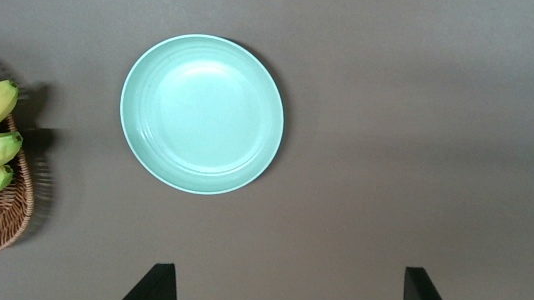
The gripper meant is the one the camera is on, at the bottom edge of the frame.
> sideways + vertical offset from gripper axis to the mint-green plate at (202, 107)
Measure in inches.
5.2 left and 3.0 up
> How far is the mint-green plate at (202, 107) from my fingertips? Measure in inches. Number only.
14.4
